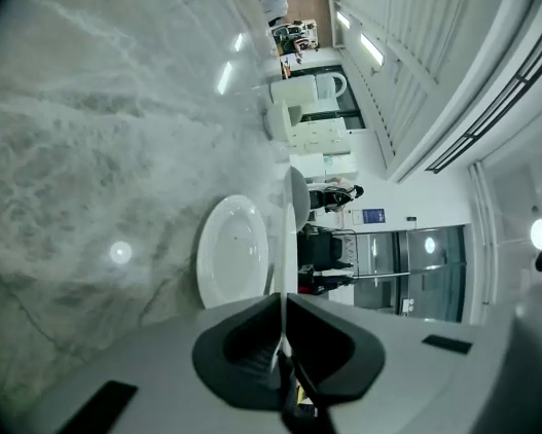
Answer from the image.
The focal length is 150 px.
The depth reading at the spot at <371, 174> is 2.75 m.
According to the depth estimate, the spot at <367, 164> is 2.81 m from the camera.
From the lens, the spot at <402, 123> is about 2.06 m away.
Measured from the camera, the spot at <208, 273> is 0.12 m away.
